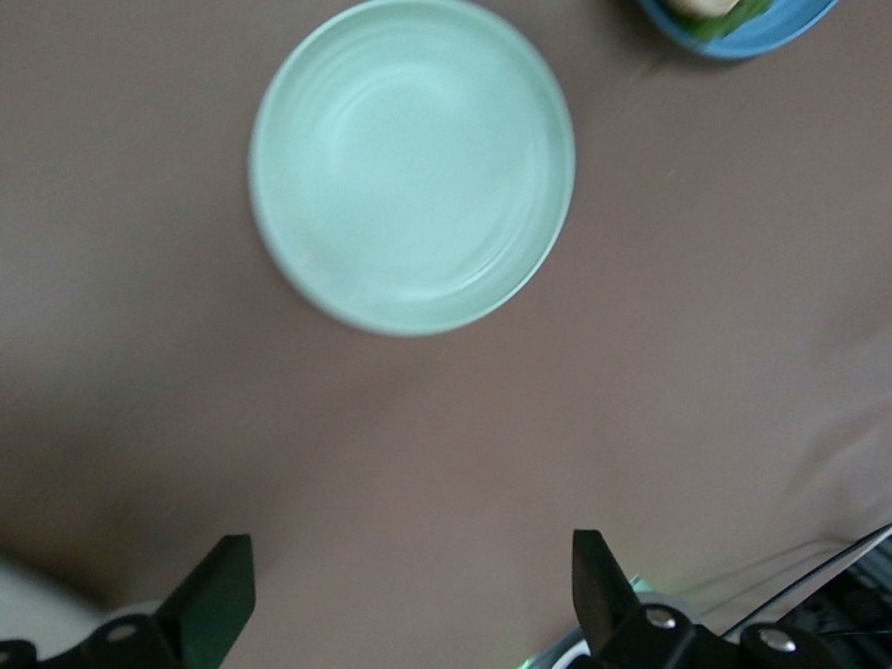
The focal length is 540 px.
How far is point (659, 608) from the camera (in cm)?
10.7
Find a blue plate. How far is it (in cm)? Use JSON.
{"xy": [760, 35], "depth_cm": 35.6}
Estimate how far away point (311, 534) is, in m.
0.44
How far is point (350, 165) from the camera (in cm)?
33.2
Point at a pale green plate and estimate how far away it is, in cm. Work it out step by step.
Location: (410, 167)
Opposite edges: (250, 167), (573, 167)
Apparent size = 573 - 250 = 323 px
Actual size ≈ 20.4 cm
Depth = focal length · actual size / apparent size = 540 · 20.4 / 323 = 34.1 cm
